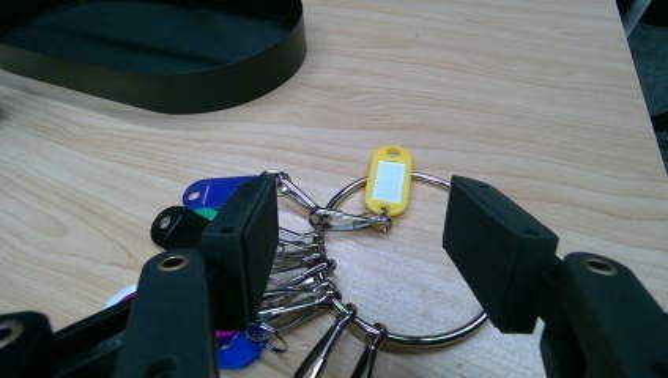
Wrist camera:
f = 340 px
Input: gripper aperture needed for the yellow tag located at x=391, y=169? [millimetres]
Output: 21 millimetres
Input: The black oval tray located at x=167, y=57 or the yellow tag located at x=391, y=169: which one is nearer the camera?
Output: the yellow tag
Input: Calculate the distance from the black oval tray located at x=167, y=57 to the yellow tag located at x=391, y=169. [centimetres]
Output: 21 centimetres
